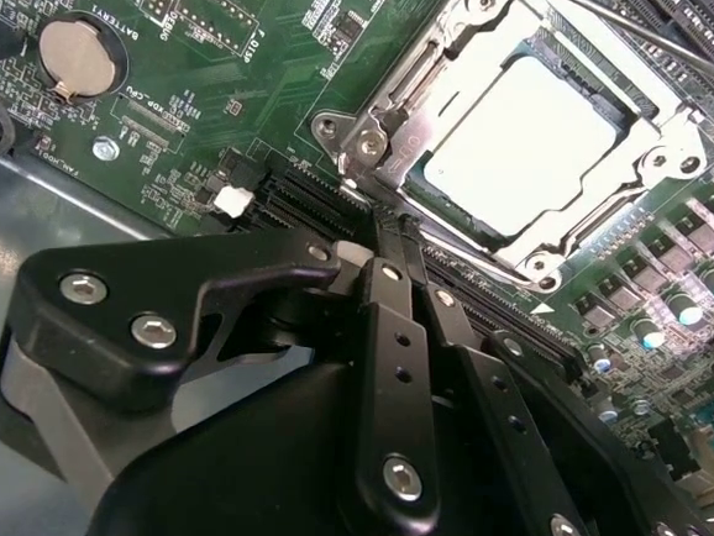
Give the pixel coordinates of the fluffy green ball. I don't see the fluffy green ball anywhere in the frame.
